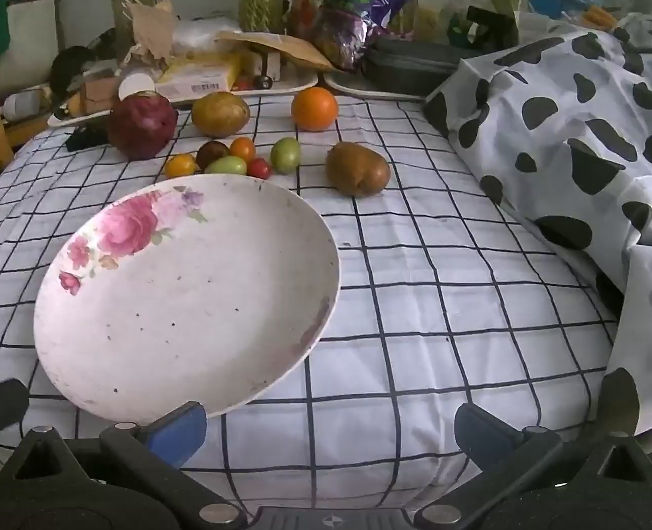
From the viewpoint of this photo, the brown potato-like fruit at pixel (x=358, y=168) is 31 centimeters away.
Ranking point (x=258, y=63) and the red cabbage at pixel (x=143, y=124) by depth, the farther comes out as point (x=258, y=63).
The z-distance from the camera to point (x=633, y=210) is 22 centimeters.
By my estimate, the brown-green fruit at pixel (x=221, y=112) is 37 centimeters from the camera.
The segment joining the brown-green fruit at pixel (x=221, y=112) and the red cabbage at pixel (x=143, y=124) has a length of 8 centimeters.
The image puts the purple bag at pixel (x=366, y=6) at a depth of 46 centimeters.
